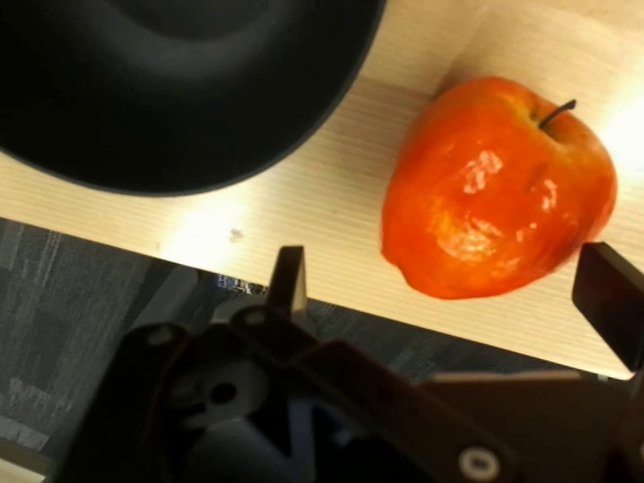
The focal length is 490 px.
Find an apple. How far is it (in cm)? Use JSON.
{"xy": [499, 194], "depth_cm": 15.3}
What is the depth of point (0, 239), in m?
1.416
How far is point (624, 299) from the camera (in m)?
0.133
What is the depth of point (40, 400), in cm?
181.8
